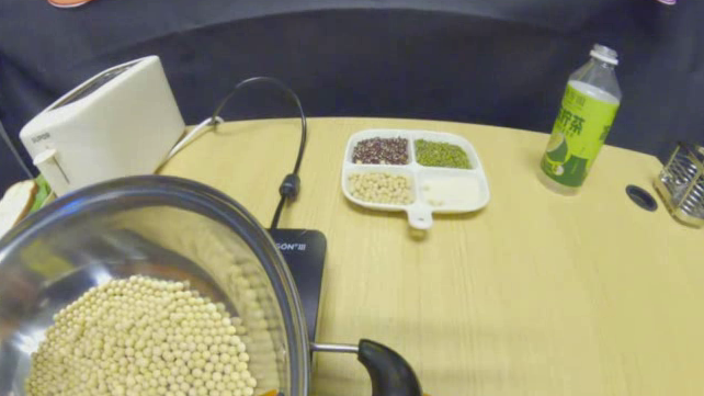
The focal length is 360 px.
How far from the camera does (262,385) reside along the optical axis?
0.151 metres

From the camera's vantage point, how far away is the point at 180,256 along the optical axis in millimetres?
205

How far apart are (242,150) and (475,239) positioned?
32.0cm

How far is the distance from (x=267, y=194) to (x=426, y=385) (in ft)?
0.891

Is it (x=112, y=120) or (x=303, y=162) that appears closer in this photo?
(x=112, y=120)

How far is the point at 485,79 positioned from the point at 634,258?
0.404 metres

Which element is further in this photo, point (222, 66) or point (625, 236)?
point (222, 66)

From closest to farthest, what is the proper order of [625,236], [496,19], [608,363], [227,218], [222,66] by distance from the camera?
1. [227,218]
2. [608,363]
3. [625,236]
4. [496,19]
5. [222,66]

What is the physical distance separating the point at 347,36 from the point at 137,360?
1.821 ft

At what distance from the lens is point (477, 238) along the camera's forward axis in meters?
0.331

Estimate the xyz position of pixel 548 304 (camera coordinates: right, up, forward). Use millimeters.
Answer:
(178, -98, 265)

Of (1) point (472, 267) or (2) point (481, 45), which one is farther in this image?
(2) point (481, 45)

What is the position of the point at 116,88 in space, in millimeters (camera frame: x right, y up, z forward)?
(-261, 159, 322)

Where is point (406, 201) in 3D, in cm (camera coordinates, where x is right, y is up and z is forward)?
(5.5, -0.3, 35.2)

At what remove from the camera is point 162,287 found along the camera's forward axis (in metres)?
0.203

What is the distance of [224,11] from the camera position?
1.562ft

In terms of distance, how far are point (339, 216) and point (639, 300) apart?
0.336 meters

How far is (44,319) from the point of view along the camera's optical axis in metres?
0.173

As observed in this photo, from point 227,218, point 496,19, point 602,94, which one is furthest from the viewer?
point 496,19

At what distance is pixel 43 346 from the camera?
0.516 feet

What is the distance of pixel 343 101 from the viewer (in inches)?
23.47

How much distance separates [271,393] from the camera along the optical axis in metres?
0.119

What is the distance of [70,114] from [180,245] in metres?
0.234
